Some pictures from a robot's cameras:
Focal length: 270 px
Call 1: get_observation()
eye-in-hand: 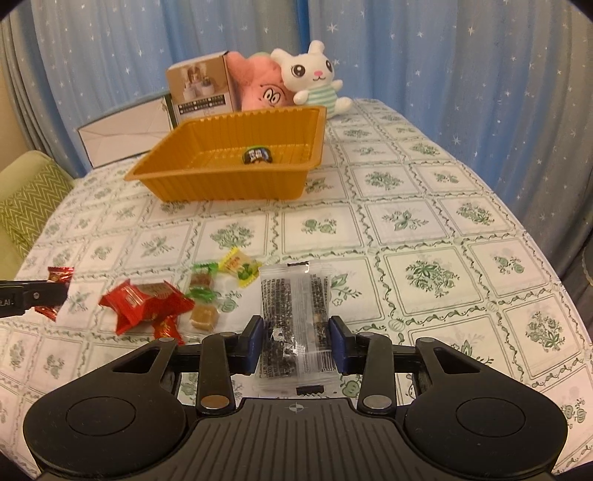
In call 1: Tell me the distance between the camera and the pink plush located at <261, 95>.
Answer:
roughly 20.0 in
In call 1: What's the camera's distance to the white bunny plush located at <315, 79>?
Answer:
roughly 18.6 in
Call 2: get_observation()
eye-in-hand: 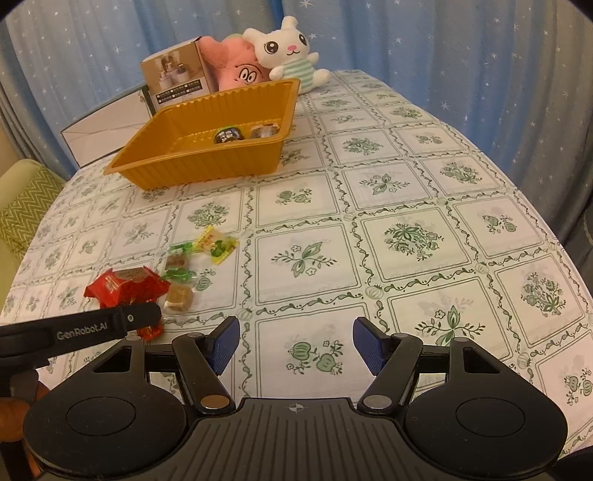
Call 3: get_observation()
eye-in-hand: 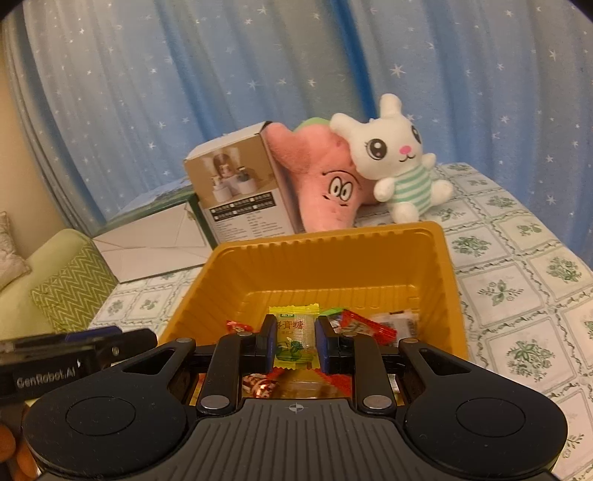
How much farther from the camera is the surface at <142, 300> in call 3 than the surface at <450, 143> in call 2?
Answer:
4.6 in
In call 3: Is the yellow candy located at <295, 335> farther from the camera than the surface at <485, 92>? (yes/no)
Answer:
no
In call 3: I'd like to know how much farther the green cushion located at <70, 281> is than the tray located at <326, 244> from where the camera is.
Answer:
roughly 22.3 in
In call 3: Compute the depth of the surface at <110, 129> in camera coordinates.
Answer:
roughly 29.4 in
